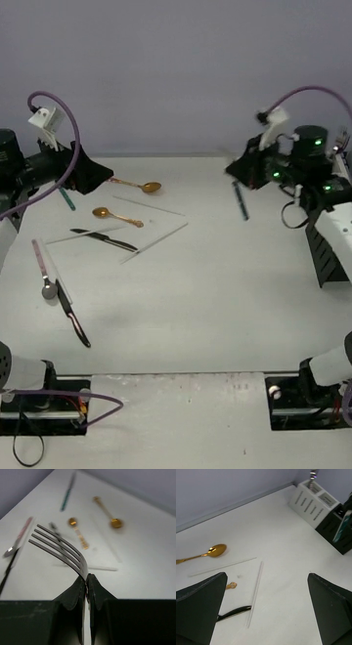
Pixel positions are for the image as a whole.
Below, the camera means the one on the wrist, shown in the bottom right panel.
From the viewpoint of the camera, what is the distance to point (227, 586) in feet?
1.53

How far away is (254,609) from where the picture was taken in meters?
0.46

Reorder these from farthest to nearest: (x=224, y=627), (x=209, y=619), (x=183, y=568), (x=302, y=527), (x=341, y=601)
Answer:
(x=302, y=527) > (x=183, y=568) > (x=224, y=627) > (x=209, y=619) > (x=341, y=601)

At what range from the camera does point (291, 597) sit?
50.7 cm

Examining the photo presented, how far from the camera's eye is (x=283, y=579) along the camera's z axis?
533mm

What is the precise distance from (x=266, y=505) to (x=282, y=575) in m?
0.37

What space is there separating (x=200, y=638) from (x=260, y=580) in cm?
41.1

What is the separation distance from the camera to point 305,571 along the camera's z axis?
576 millimetres

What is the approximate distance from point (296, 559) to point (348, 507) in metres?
0.33

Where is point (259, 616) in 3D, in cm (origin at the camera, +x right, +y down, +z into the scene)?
(-1.5, 18.7, 44.9)

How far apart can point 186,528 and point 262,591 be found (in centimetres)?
36.4

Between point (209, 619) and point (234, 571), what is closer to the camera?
point (209, 619)

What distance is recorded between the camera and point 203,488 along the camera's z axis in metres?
0.50

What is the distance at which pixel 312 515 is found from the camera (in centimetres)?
67.5

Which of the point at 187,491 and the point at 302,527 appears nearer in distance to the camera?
the point at 187,491

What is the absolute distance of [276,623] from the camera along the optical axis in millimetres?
451

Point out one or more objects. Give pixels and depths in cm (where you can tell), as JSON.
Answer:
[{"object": "gold spoon", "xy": [217, 550], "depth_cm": 49.8}, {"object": "silver utensil", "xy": [313, 474]}, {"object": "black container", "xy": [349, 533], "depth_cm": 59.4}, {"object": "white container", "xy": [311, 502], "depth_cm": 64.2}]

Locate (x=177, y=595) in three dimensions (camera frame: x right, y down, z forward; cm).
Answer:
(-5.2, 2.3, 8.8)
